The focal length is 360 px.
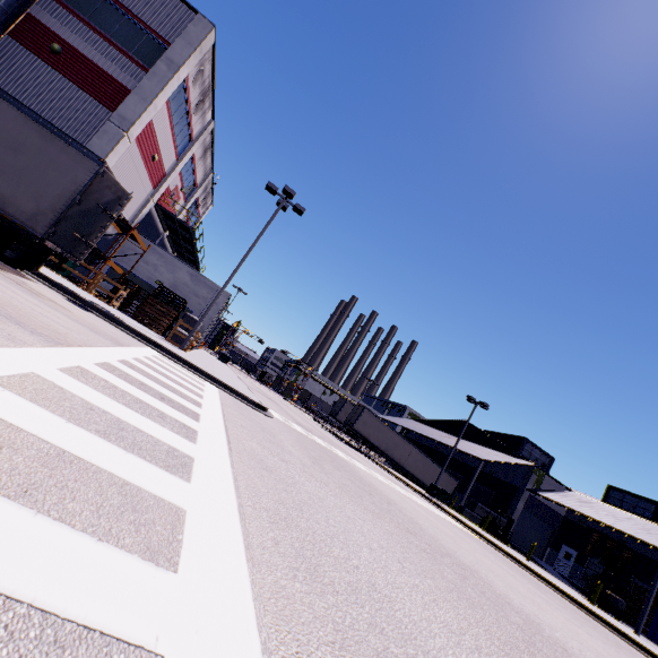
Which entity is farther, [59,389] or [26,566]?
[59,389]

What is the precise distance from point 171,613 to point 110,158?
20996 mm

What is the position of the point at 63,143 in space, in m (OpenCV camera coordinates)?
(-7.31, -5.09, 9.95)

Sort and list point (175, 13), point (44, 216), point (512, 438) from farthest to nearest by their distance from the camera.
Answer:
point (512, 438) → point (175, 13) → point (44, 216)

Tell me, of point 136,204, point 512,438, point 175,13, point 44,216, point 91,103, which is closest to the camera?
point 44,216

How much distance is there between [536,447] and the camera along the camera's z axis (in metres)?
40.3

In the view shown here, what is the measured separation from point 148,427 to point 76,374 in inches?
49.1

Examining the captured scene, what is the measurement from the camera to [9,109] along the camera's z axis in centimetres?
965

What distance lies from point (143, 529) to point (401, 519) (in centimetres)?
862

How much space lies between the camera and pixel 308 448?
12.3 meters

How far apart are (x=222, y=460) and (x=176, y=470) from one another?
4.25ft

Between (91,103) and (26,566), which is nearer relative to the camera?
(26,566)

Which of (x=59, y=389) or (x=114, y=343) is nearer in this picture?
(x=59, y=389)

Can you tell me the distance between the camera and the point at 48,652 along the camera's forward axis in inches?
46.4

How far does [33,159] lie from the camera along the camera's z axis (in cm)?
971

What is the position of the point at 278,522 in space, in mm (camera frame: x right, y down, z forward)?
(-529, 2035, 3702)

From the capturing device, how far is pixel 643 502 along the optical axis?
35.2m

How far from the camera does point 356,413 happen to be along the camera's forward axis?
40387mm

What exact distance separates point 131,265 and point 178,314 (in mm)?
4921

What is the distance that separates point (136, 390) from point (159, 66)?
1960 cm

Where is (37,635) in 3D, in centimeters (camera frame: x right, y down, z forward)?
(-103, 108, 121)

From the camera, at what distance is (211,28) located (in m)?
19.1

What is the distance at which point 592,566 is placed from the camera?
32.8 meters
